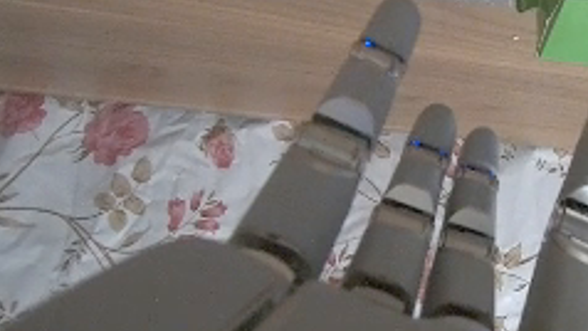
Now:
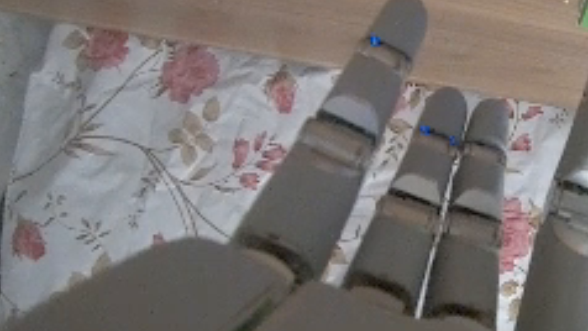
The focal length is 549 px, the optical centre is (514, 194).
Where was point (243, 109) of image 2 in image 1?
[177, 168]
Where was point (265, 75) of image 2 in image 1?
[201, 130]
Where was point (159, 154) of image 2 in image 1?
[83, 222]
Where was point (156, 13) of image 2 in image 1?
[78, 72]
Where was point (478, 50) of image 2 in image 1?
[427, 91]
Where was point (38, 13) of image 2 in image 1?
out of view
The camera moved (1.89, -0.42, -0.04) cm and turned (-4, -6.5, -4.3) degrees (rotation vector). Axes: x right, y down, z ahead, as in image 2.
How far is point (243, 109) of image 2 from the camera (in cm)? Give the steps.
Same point in image 1: (177, 168)
Lens distortion: small, but non-square pixels can throw off triangulation
Estimated depth: about 58.7 cm
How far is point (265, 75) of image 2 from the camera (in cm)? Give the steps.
Same point in image 1: (201, 130)
Lens distortion: small, but non-square pixels can throw off triangulation
Estimated depth: about 59.2 cm
